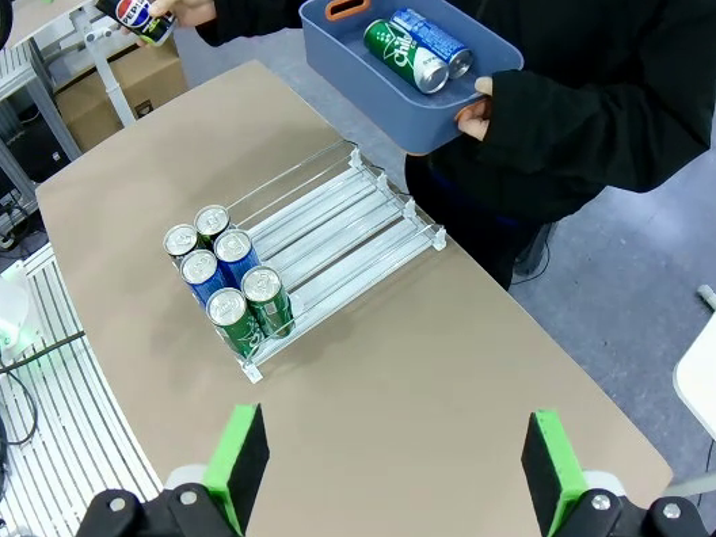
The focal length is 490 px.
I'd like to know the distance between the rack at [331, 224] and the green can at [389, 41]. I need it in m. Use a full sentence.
From the rack at [331, 224] to the green can at [389, 41] it is 0.32 m.
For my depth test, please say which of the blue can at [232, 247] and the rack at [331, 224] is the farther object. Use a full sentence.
Of the blue can at [232, 247] and the rack at [331, 224], the camera is farther from the rack.
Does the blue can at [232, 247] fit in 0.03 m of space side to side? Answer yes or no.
No
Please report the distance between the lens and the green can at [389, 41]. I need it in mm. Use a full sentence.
Relative to the camera, the green can at [389, 41] sits at a depth of 607 mm.
